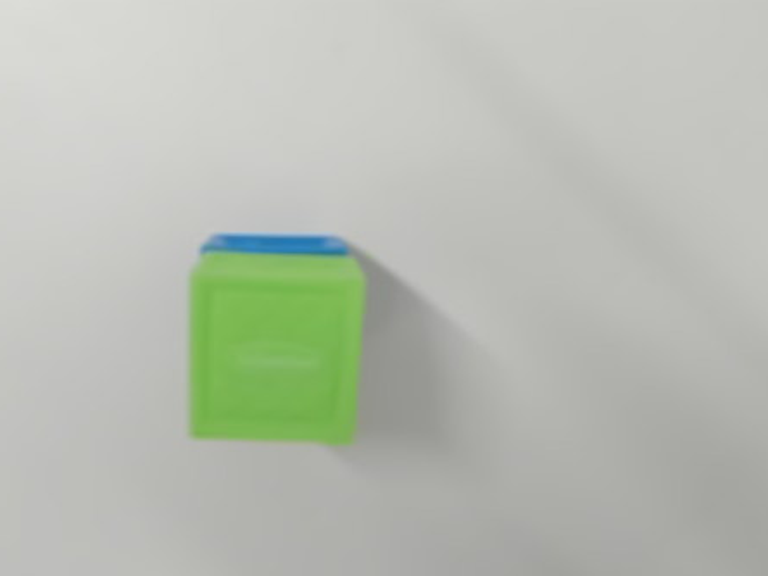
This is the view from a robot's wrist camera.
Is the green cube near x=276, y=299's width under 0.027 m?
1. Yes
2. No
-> 2. No
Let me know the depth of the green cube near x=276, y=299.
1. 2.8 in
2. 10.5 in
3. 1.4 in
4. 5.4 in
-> 2. 10.5 in
